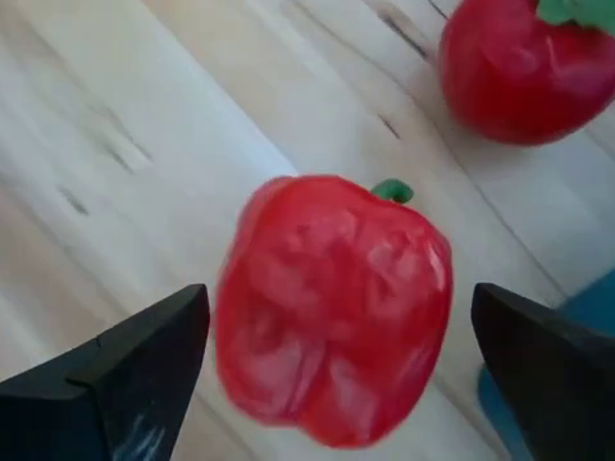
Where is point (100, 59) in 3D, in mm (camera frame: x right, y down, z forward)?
(-93, -77, 185)

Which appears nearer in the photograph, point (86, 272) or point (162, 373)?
point (162, 373)

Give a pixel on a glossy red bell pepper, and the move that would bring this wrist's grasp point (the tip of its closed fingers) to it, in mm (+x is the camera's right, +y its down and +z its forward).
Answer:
(336, 307), offset (-2, 2, 3)

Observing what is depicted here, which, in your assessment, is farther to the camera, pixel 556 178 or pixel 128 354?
pixel 556 178

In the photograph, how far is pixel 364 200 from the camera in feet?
0.391

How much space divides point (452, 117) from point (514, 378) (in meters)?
0.134

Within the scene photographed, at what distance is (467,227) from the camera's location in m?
0.186

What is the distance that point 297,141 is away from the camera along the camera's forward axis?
186mm

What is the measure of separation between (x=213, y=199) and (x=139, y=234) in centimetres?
3.6

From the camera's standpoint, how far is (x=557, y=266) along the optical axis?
187 millimetres

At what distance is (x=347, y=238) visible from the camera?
0.370 ft

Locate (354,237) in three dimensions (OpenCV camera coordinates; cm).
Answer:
(1.3, 0.2, 11.3)

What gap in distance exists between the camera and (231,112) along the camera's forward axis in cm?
18.6

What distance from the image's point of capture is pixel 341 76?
0.190 metres

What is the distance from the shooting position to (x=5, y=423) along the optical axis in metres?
0.043

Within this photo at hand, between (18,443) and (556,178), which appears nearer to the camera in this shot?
(18,443)

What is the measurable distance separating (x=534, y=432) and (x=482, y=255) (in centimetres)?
11.2

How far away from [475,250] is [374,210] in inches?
3.54
